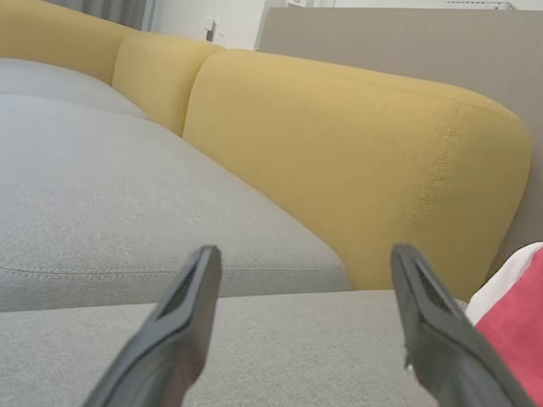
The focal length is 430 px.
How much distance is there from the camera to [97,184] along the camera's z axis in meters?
0.668

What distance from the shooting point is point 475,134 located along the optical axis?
69.2 cm

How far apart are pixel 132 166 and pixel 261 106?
43.9 centimetres

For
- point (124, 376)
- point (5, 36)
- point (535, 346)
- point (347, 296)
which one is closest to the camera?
point (124, 376)

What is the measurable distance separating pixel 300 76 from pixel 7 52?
6.444 feet

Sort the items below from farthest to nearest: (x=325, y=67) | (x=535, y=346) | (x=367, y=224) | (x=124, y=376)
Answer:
1. (x=325, y=67)
2. (x=367, y=224)
3. (x=535, y=346)
4. (x=124, y=376)

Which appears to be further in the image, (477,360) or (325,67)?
(325,67)

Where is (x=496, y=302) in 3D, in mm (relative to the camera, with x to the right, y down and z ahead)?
(190, 83, 346)

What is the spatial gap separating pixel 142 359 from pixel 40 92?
160.9 centimetres

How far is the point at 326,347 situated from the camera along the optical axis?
0.367 m

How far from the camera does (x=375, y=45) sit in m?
1.249

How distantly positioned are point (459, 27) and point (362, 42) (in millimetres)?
336

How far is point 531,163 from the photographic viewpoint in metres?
0.832

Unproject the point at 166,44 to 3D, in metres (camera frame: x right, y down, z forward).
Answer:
(-0.440, -0.670, 1.870)

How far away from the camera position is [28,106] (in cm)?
115.0

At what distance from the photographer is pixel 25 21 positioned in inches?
90.41

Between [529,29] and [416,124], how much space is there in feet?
1.310

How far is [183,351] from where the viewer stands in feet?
0.254

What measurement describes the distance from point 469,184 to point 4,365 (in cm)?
68.2

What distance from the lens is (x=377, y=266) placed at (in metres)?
0.744

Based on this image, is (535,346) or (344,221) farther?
(344,221)

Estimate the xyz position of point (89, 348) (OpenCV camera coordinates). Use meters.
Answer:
(-0.126, 0.101, 0.300)
